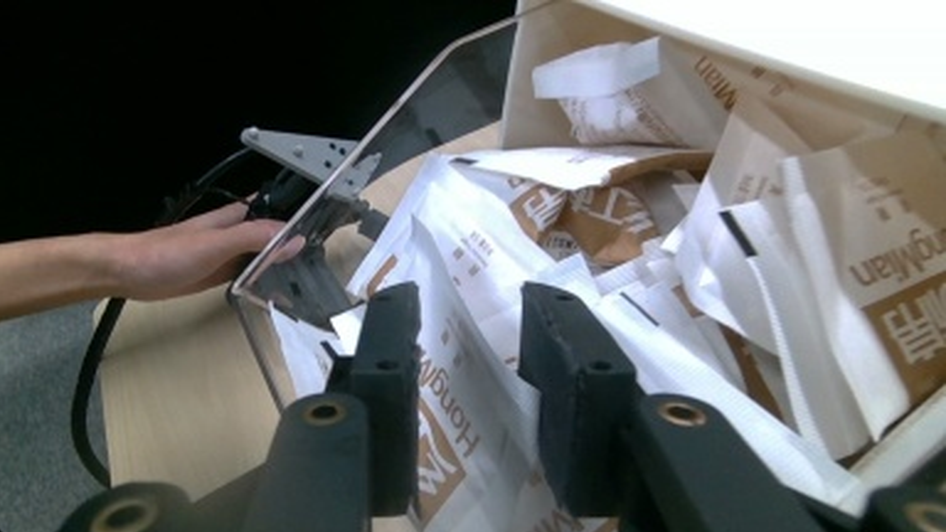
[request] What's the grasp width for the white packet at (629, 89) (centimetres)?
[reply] 2.4 cm
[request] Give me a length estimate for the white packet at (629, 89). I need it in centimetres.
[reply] 4.9 cm
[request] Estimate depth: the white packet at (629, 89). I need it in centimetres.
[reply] 13.5 cm
